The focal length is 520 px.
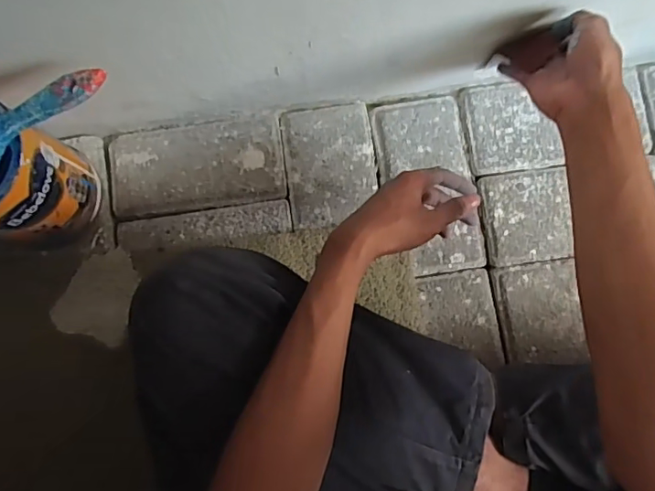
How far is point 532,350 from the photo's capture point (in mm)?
583

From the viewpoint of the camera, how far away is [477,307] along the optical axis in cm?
59.3

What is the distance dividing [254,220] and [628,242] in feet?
1.260

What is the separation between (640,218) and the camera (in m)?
0.373

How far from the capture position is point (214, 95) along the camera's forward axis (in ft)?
1.951

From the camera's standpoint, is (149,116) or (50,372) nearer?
(149,116)

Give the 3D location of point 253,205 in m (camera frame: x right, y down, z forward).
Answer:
(-0.088, -0.048, 0.613)

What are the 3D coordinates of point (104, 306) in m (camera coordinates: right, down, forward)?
(-0.257, 0.071, 0.588)

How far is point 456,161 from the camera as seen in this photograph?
619 mm

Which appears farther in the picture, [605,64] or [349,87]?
[349,87]

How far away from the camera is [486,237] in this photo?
60.8 centimetres

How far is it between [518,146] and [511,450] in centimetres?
33.7

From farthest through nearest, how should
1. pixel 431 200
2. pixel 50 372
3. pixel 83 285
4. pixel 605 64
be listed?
pixel 50 372 → pixel 83 285 → pixel 431 200 → pixel 605 64

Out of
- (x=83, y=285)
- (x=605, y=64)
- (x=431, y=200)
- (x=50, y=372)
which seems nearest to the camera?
(x=605, y=64)

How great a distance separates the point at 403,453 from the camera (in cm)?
43.9

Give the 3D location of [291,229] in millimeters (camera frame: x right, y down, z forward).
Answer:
(-43, -19, 606)

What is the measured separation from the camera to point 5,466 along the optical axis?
827 millimetres

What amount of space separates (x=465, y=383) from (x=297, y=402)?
7.38 inches

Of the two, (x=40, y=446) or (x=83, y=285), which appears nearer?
(x=83, y=285)

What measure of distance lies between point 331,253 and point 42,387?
661mm

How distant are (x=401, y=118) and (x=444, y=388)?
0.321m

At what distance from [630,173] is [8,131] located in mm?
501

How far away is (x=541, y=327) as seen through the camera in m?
0.586
